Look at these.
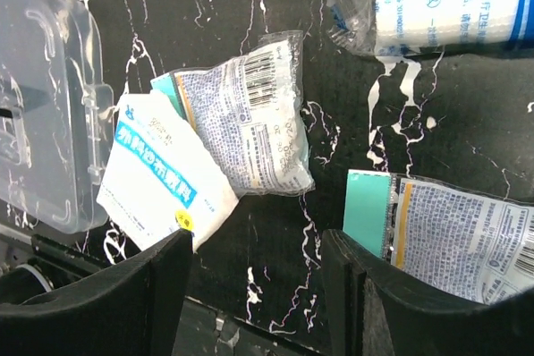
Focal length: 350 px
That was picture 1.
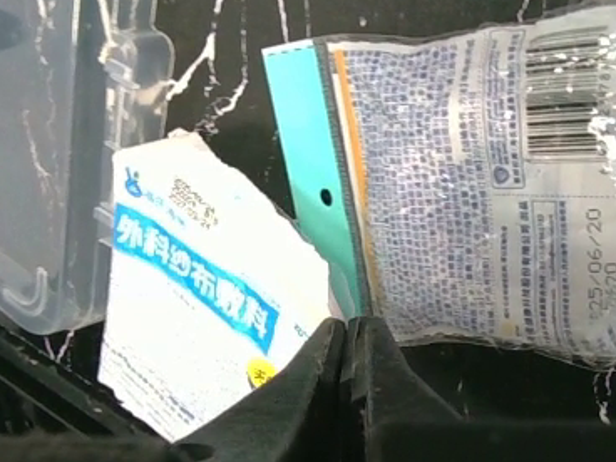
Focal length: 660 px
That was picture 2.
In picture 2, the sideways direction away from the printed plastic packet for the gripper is left.
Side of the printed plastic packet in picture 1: left.
